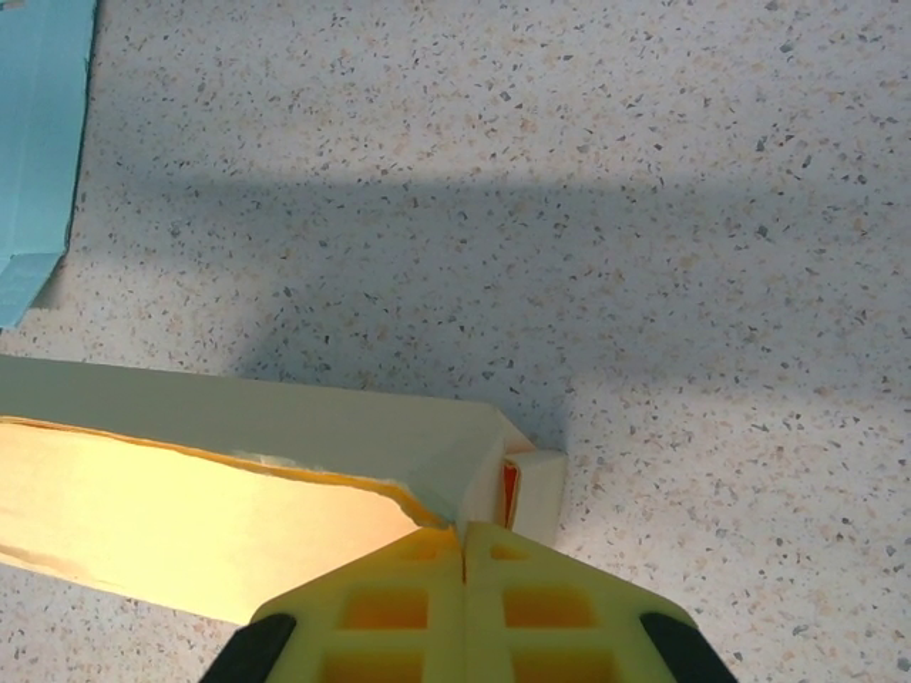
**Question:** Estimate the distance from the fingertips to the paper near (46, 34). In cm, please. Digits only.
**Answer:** 37.3

